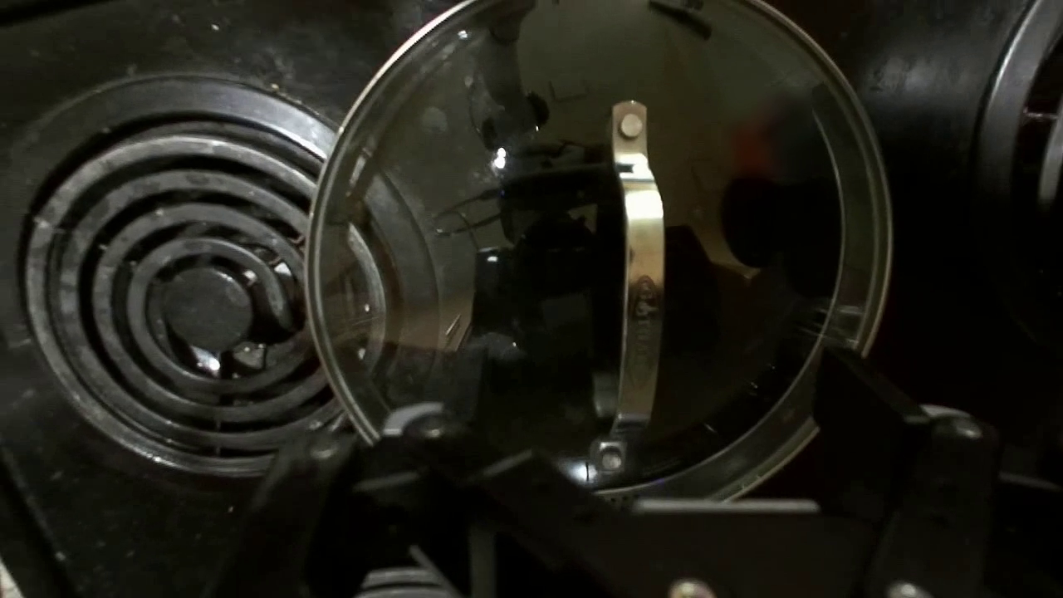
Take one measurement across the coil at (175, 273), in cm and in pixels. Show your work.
True span ~ 15.0 cm
Opposite edges: (163, 123), (193, 471)
Span in the image = sqrt((193 - 163)**2 + (471 - 123)**2) = 349 px
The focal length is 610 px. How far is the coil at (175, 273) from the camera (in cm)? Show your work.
Depth = focal length * true span / span in the image = 610 * 15.0 / 349 = 26.2 cm
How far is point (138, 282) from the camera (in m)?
0.242
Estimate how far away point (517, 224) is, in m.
0.243
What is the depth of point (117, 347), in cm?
24.9
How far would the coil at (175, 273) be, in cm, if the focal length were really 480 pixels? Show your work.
Depth = focal length * true span / span in the image = 480 * 15.0 / 349 = 20.6 cm
